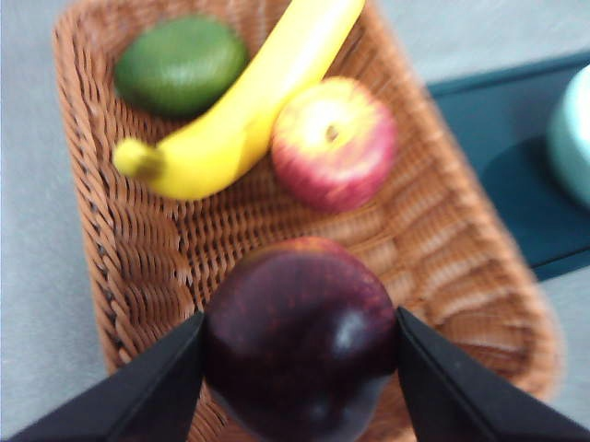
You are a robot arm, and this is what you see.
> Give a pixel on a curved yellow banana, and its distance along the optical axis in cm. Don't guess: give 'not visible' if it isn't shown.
(244, 105), 23.7 cm
